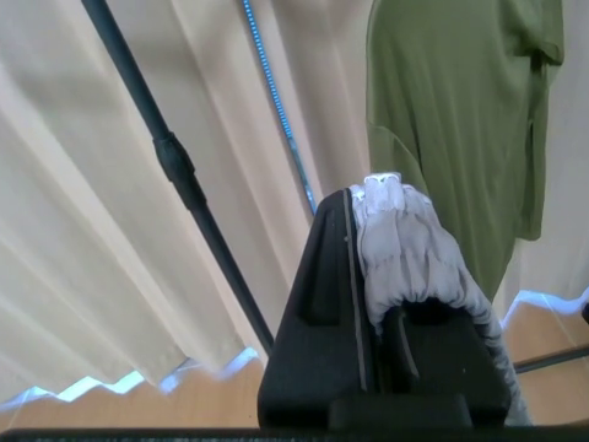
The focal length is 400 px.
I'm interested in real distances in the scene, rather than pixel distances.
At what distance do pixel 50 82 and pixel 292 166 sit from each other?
1.380 ft

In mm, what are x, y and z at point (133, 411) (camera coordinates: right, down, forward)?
(-461, 550, 1178)

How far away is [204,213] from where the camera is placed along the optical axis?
0.509 m

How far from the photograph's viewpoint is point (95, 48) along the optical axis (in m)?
0.669

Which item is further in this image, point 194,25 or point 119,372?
point 119,372

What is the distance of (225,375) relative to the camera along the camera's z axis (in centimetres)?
116.5

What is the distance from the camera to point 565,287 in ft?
3.182

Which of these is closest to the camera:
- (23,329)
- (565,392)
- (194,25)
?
(194,25)

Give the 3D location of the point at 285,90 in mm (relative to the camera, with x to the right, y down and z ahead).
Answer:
(-14, -217, 662)

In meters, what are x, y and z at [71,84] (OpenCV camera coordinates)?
(-0.372, -0.231, 0.699)

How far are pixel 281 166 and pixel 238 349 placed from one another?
0.629 meters

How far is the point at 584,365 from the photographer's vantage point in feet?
2.900

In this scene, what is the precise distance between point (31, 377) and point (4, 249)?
1.656 feet

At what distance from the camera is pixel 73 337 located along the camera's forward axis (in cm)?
106.7

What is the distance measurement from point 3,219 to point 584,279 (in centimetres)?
133.9

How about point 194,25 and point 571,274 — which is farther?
point 571,274

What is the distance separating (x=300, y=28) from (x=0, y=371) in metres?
1.249

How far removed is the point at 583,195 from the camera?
2.662 feet

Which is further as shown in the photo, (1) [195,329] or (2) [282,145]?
(1) [195,329]

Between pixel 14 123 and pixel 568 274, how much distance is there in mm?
1245

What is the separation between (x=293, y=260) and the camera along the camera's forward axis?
94.0cm

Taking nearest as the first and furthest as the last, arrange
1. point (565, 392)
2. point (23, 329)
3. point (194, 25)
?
point (194, 25)
point (565, 392)
point (23, 329)

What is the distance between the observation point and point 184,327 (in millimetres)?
1034
